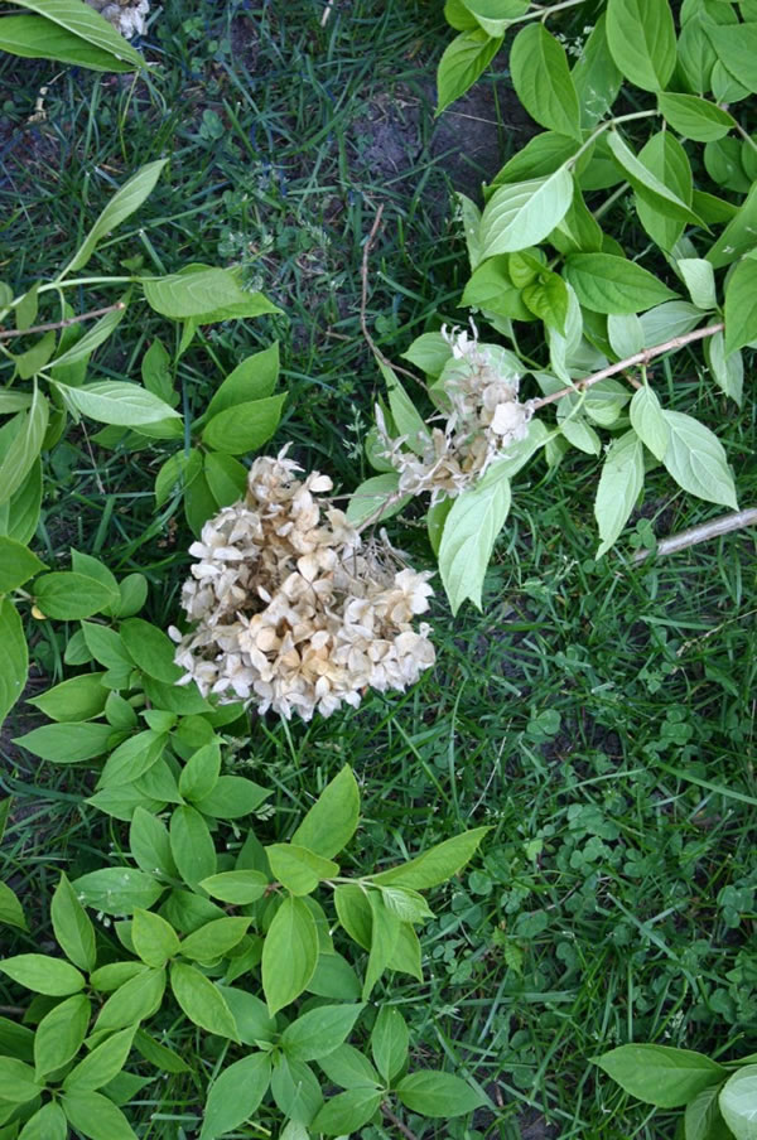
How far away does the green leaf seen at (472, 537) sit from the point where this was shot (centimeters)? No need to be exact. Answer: Somewhere near 89 cm.
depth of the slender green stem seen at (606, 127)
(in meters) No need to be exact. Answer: The camera is 0.90 m from the slender green stem seen at (606, 127).
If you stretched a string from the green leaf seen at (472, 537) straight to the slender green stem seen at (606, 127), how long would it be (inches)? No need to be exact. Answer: I'd say 9 in.
